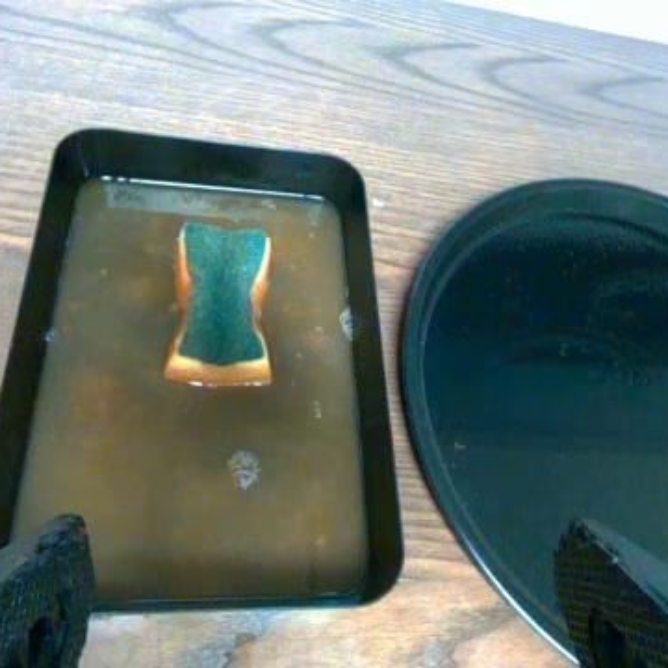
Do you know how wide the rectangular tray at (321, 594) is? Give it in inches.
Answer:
7.6 inches.
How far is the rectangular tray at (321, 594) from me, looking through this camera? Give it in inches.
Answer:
11.6 inches.
